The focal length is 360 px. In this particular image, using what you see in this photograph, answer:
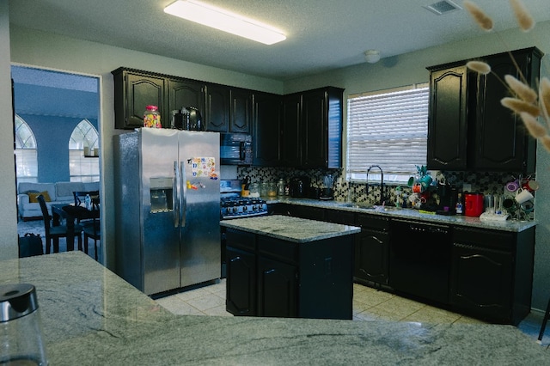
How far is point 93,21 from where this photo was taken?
3.49 metres

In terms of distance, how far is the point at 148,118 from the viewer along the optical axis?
12.9ft

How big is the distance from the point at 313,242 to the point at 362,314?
4.26ft

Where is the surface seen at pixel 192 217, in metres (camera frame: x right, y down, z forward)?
(-0.93, 0.39, 4.07)

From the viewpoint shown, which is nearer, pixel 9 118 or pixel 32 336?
pixel 32 336

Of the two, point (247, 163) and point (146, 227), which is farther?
point (247, 163)

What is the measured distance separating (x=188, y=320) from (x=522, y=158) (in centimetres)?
329

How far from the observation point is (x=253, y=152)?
5293 mm

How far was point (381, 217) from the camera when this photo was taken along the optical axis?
398 centimetres

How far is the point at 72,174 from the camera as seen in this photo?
10398 mm

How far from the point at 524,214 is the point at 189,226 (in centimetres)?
340

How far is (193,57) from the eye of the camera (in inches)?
184

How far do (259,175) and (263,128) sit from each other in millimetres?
794

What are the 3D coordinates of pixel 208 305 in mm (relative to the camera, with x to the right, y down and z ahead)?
(-665, 1223, 3639)

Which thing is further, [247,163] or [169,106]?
[247,163]

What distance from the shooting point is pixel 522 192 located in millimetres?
3361

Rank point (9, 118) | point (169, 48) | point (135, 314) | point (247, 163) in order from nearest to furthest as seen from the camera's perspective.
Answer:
1. point (135, 314)
2. point (9, 118)
3. point (169, 48)
4. point (247, 163)

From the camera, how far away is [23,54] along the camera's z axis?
145 inches

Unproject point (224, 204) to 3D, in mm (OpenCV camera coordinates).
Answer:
(-629, 263, 4555)

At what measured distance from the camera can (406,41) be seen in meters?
3.99

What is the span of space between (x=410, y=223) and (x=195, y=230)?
2.32 metres

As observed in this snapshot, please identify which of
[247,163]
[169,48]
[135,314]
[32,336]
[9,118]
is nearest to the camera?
[32,336]

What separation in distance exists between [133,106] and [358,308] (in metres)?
3.25
